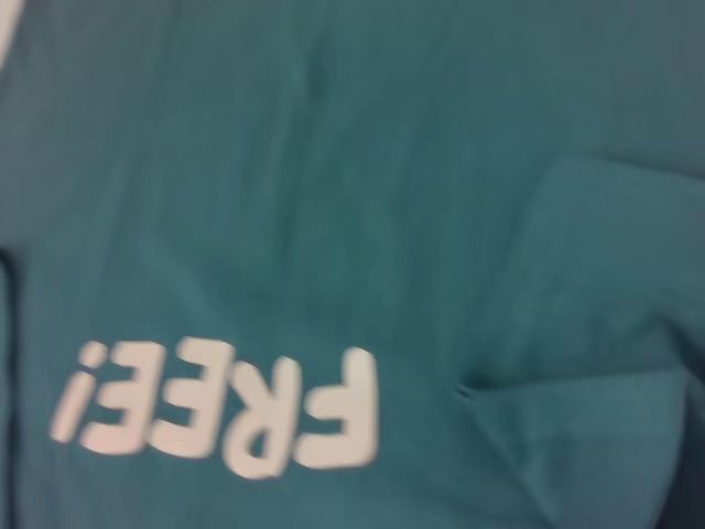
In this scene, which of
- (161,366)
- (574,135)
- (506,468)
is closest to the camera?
(506,468)

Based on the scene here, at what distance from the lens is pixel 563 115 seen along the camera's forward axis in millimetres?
289

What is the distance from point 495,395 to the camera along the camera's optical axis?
252 millimetres

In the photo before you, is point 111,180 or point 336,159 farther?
point 111,180

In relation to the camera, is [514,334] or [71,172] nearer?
[514,334]

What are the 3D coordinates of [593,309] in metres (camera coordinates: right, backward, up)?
(0.087, -0.249, -0.015)

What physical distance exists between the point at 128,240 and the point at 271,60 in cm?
13.2

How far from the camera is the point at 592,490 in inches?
8.77

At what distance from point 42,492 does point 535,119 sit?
0.29 meters

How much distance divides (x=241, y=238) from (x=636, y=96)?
0.635 ft

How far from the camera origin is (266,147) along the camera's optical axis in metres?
0.36

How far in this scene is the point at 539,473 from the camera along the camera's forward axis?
233mm

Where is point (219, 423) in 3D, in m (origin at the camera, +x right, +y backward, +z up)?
(-0.063, -0.301, -0.070)

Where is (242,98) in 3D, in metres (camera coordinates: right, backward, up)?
(-0.067, -0.384, 0.097)

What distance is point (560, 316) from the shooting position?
0.830 ft

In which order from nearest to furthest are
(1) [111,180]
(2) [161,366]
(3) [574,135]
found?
1. (3) [574,135]
2. (2) [161,366]
3. (1) [111,180]

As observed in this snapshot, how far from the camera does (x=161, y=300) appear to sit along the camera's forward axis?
13.66 inches

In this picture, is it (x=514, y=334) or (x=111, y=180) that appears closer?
(x=514, y=334)

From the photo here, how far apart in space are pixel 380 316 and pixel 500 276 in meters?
0.05

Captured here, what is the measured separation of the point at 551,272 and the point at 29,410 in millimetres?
275

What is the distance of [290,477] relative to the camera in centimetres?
27.5

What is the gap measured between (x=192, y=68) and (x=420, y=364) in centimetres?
25.3

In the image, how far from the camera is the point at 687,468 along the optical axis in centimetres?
21.2
